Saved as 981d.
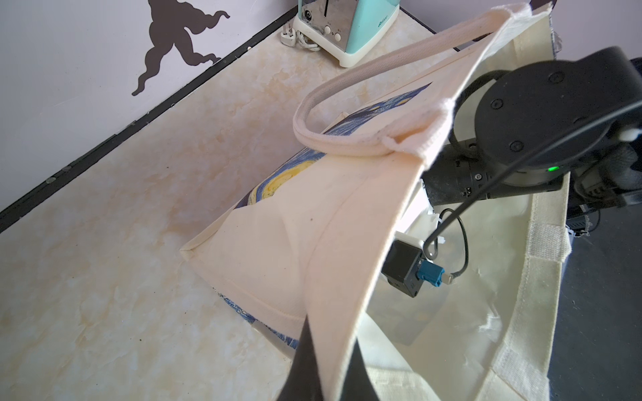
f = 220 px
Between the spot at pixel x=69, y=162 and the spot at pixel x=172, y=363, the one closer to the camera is the spot at pixel x=172, y=363.
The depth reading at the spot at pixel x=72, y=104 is 35.8 centimetres.
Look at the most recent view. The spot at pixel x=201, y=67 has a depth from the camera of 49.9 centimetres.
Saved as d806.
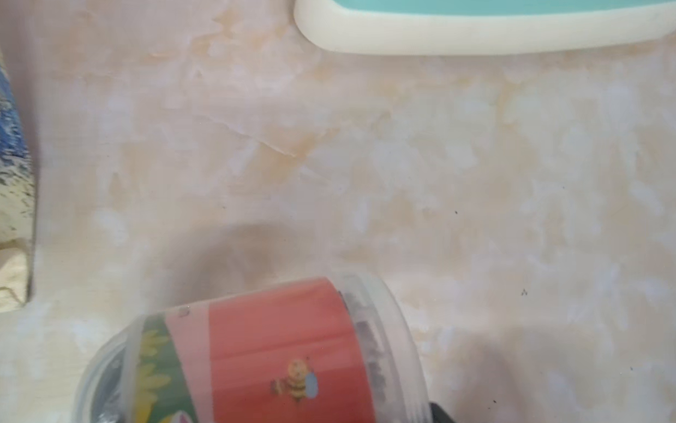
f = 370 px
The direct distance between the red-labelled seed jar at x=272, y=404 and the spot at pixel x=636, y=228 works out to 30.3 centimetres.
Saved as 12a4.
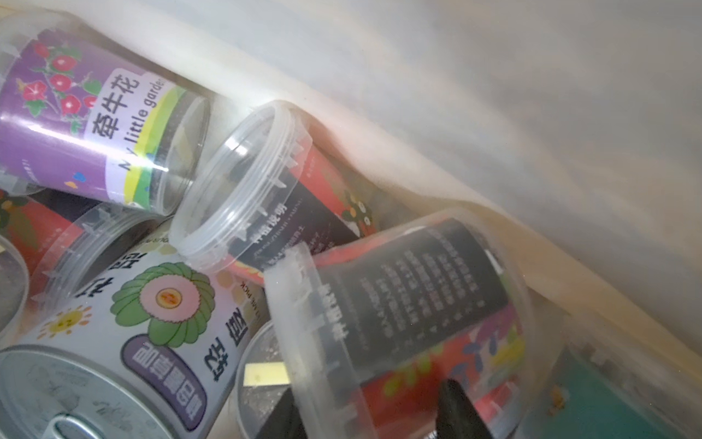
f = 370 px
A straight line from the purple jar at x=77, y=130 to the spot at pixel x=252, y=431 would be 11.6 centimetres long.
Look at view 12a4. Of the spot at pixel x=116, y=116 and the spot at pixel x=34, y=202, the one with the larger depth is the spot at pixel x=34, y=202.
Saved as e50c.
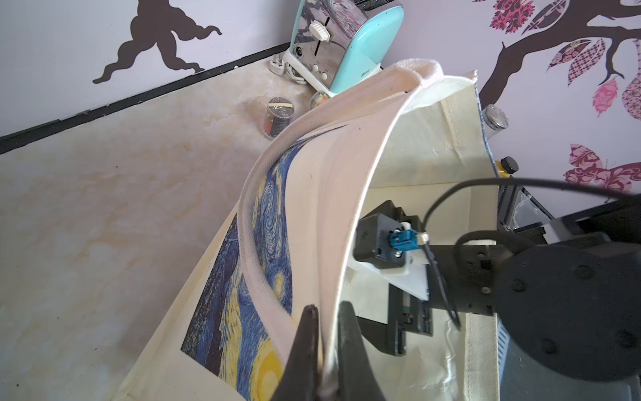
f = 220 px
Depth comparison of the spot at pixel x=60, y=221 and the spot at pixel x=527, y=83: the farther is the spot at pixel x=527, y=83.
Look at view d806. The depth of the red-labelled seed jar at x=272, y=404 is 7.2 centimetres.
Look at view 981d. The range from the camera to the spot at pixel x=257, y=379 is 33.4 centimetres.
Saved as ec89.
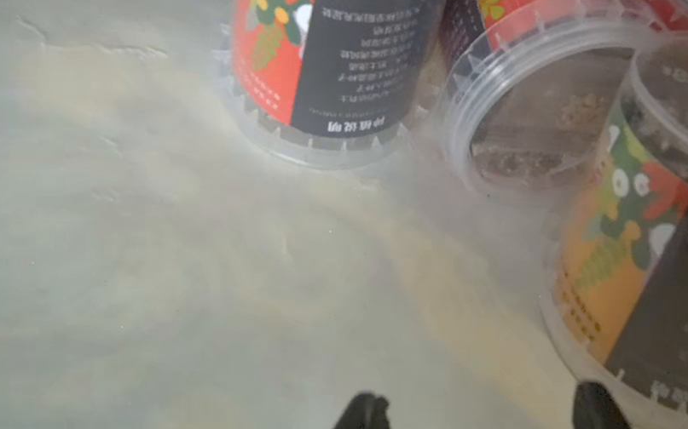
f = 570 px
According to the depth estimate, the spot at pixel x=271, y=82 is 17.9 centimetres from the camera.
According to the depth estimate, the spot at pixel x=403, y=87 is 18.2 centimetres from the camera.
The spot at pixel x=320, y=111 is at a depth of 18.3 centimetres.
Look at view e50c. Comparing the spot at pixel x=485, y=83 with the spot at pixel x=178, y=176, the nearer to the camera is the spot at pixel x=178, y=176.
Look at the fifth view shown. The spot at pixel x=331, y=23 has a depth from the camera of 15.9 centimetres.
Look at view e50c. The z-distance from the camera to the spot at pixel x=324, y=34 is 46.4 centimetres.
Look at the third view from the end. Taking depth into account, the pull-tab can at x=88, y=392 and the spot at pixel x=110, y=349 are 1.3 centimetres apart.
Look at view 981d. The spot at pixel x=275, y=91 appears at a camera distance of 49.9 centimetres.
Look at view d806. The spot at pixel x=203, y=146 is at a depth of 23.1 centimetres.
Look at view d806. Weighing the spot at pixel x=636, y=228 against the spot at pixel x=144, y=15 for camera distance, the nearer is the spot at pixel x=144, y=15.
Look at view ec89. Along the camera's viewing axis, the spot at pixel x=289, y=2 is 15.7 centimetres out.
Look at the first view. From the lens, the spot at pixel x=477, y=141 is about 14.9 centimetres away.
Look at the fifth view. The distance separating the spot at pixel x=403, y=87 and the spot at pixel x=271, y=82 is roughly 4.0 centimetres.
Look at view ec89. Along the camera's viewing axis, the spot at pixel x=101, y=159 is 19.7 centimetres out.
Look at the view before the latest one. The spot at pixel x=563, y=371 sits 11.6 centimetres from the camera.
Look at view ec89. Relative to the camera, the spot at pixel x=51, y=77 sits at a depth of 20.7 centimetres.
